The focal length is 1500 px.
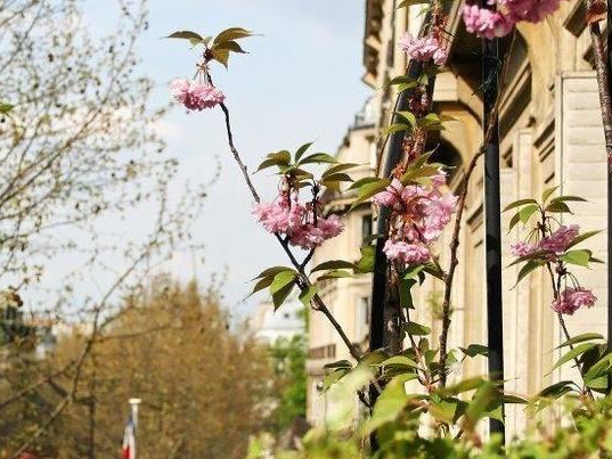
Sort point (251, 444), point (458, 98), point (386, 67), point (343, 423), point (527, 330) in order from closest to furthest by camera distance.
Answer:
point (343, 423) < point (251, 444) < point (527, 330) < point (458, 98) < point (386, 67)

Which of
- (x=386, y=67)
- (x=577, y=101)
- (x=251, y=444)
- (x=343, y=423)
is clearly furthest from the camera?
(x=386, y=67)

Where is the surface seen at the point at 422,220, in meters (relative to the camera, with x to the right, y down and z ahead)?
(0.35, -0.03, 4.48)

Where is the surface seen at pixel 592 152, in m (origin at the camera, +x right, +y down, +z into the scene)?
(1.39, -0.38, 7.35)

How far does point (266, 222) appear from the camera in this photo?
4.51m

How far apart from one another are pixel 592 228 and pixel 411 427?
19.8 ft

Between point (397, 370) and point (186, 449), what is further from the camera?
point (186, 449)

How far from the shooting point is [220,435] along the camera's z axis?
4788cm

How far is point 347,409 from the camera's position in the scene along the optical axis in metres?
1.80

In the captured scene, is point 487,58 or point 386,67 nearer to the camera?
point 487,58

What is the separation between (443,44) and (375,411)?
9.80ft

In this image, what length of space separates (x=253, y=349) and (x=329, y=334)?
6.39m

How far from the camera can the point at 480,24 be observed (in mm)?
3915

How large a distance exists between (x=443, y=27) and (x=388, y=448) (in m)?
2.87

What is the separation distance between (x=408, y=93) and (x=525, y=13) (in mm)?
1038

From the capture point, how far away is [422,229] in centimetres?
446

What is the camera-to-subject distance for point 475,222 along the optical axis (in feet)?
44.6

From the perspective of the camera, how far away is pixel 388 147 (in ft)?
16.8

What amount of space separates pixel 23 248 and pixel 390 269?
29.8ft

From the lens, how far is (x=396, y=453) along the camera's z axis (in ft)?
6.77

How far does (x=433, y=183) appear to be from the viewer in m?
4.55

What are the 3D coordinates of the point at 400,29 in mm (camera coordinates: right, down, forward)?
(1382, -2934, 22048)

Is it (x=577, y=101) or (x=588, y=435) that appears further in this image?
(x=577, y=101)
